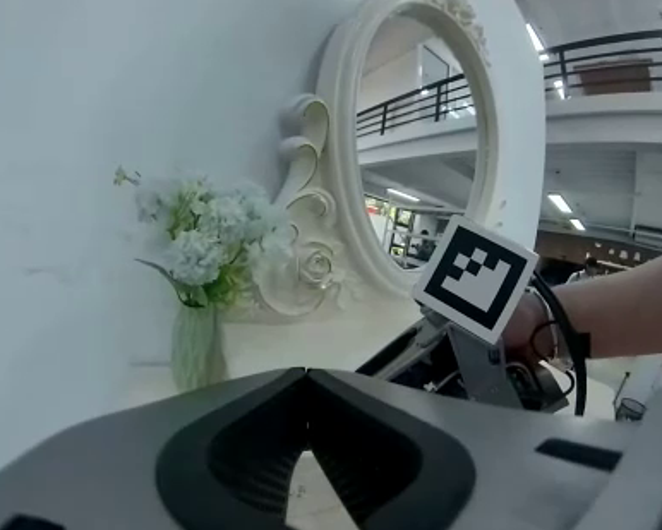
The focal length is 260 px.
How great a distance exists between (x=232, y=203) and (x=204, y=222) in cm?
2.9

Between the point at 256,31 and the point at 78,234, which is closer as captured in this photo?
the point at 78,234

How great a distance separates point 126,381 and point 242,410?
37.7 centimetres

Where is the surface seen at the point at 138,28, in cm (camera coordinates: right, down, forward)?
(-24.2, -30.3, 20.0)

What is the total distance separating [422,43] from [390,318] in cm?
59.0

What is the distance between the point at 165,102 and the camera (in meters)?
0.26

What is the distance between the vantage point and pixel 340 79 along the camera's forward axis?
31.6 centimetres

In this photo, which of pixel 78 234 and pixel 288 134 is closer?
pixel 78 234

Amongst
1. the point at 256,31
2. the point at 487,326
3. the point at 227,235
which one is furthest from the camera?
the point at 256,31

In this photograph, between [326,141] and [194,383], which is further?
[326,141]

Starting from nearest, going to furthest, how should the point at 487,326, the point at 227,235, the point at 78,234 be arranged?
the point at 487,326, the point at 227,235, the point at 78,234

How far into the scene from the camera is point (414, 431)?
65 mm

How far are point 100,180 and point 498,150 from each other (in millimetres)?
818

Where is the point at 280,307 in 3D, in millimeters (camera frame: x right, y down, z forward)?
(-71, 61, 360)

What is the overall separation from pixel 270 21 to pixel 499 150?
1.996 ft

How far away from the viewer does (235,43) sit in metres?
0.28

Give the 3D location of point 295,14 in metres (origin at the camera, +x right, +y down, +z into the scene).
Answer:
(-0.047, -0.396, 0.302)

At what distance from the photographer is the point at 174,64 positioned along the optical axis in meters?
0.24

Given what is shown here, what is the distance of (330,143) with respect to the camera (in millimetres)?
335

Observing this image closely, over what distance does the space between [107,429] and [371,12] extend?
21.54 inches

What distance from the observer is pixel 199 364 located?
280 mm

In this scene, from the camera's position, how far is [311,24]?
32.2cm

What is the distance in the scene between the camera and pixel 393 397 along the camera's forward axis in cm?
8.6
